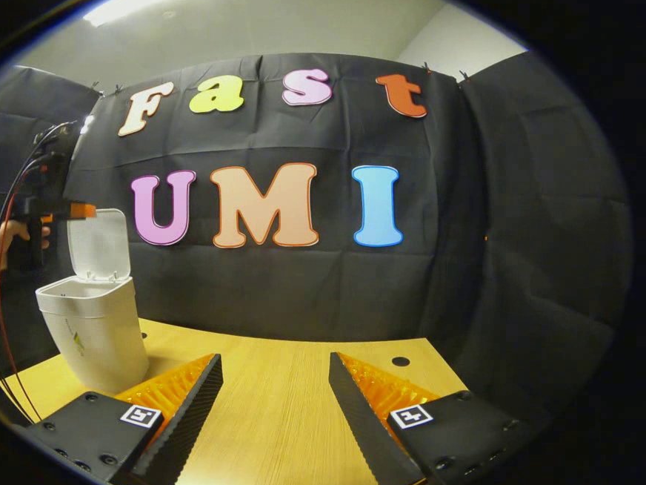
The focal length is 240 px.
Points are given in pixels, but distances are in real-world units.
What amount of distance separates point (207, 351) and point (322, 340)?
39.4 centimetres

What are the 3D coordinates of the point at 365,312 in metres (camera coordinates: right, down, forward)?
(0.153, 0.263, 0.798)

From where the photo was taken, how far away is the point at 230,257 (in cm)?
76.4

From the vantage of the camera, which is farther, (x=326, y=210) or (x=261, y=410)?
(x=326, y=210)

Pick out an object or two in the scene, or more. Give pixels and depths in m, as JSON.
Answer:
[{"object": "garbage bin", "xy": [95, 336], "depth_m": 0.256}, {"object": "tabletop", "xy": [281, 425], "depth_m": 0.321}]

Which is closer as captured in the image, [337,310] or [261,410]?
[261,410]

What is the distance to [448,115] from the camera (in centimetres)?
83.3

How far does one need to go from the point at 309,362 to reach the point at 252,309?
0.297 metres

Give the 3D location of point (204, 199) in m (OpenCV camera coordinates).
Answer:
(-0.397, -0.181, 0.757)

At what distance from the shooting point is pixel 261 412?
35.1 centimetres

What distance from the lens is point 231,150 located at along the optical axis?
76.6cm

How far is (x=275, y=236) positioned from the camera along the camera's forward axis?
77.5 centimetres

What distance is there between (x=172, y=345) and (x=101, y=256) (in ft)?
1.227

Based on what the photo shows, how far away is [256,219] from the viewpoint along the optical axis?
0.770 m

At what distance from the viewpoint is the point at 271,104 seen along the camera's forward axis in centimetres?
78.5

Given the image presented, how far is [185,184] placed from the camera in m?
0.751

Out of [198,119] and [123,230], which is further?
[198,119]

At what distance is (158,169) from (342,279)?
2.712 feet
